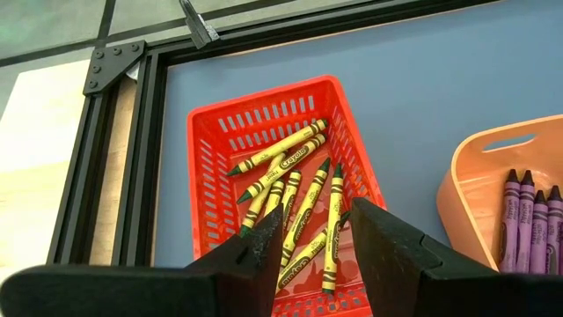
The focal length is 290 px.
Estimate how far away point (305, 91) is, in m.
0.214
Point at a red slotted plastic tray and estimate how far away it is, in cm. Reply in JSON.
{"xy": [239, 124], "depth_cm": 22.7}
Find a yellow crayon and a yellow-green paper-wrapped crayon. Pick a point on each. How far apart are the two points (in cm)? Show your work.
Yellow crayon: pixel (252, 212), depth ≈ 22.1 cm
Yellow-green paper-wrapped crayon: pixel (337, 185), depth ≈ 21.4 cm
Offset in the image plane ≈ 6.8 cm
Depth offset = 22.1 - 21.4 = 0.7 cm
Distance = sqrt(offset in the image plane^2 + depth offset^2) = sqrt(6.8^2 + 0.7^2) = 6.8 cm
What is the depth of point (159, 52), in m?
0.301
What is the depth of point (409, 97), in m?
0.258
